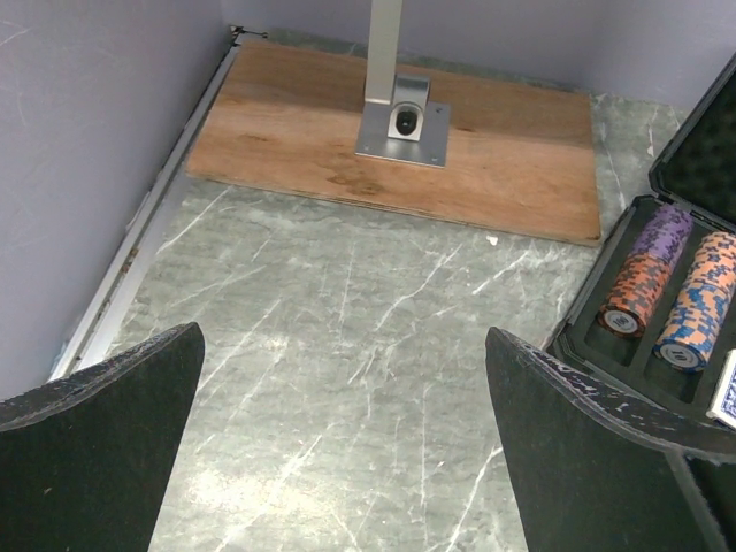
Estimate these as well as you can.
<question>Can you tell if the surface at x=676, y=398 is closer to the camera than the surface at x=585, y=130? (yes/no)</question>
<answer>Yes</answer>
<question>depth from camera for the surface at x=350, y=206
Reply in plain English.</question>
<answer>524 millimeters, roughly.</answer>
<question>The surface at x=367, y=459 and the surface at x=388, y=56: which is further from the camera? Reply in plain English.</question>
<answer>The surface at x=388, y=56 is further.</answer>
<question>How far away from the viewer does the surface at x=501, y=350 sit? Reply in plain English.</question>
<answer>Its depth is about 132 millimeters.</answer>
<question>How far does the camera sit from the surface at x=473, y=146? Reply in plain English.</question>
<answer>Somewhere near 563 millimeters.</answer>
